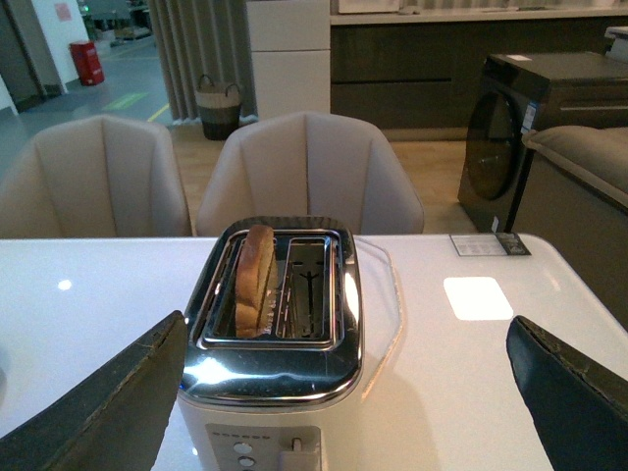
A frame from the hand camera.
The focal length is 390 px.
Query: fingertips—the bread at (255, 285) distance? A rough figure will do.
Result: 235 millimeters.
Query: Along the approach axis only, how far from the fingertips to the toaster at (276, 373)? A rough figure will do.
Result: 121 millimeters.
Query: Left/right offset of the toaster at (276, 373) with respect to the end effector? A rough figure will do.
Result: Left by 36 millimeters.
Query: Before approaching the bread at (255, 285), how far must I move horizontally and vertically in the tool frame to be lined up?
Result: Left by 58 millimeters, down by 127 millimeters.
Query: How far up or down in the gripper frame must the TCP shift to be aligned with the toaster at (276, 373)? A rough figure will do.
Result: Down by 156 millimeters.
